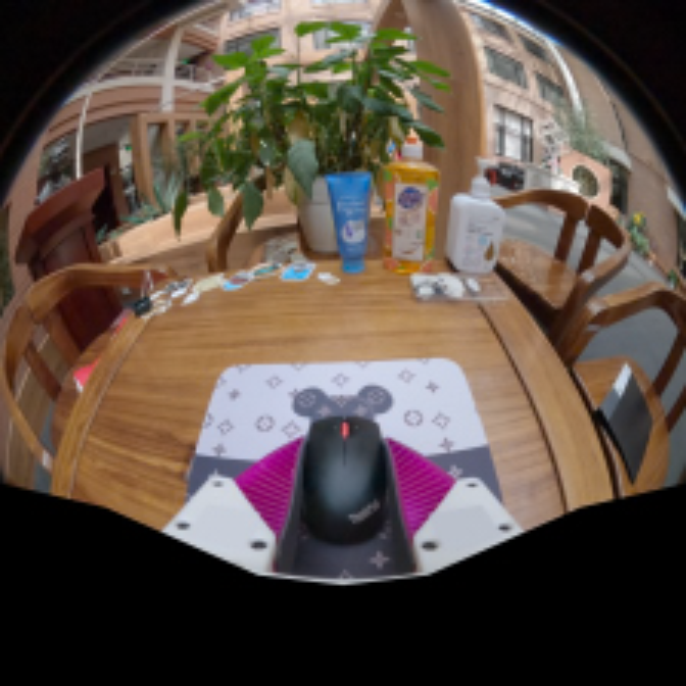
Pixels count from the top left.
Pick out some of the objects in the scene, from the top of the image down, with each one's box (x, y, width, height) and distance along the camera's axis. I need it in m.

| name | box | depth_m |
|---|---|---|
| yellow liquid bottle | [383, 144, 58, 132] | 0.314 |
| blue squeeze tube | [325, 172, 46, 101] | 0.346 |
| white pump bottle | [447, 178, 58, 98] | 0.349 |
| wooden chair | [493, 190, 138, 156] | 0.659 |
| small sticker | [282, 263, 33, 19] | 0.441 |
| small sticker | [251, 263, 31, 16] | 0.451 |
| clear plastic bag | [410, 273, 98, 30] | 0.363 |
| small sticker | [193, 273, 31, 21] | 0.438 |
| white patterned mouse pad | [187, 358, 315, 138] | 0.230 |

